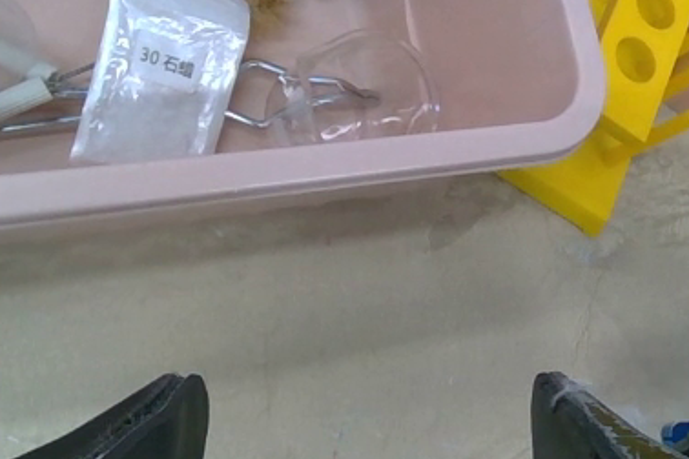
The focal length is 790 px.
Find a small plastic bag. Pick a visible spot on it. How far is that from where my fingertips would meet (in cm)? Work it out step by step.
Where the fingertips would meet: at (366, 391), depth ≈ 14.8 cm
Small plastic bag: at (177, 19), depth ≈ 33.3 cm
Forward = object depth - fingertip depth = 33.3 - 14.8 = 18.5 cm
Right of the fingertips ≈ -9.0 cm
Down from the fingertips ≈ -12.7 cm
Distance = sqrt(forward^2 + right^2 + down^2) = sqrt(18.5^2 + (-9.0)^2 + (-12.7)^2) = 24.2 cm
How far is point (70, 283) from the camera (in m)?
0.333
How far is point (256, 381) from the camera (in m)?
0.353
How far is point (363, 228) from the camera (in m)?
0.386
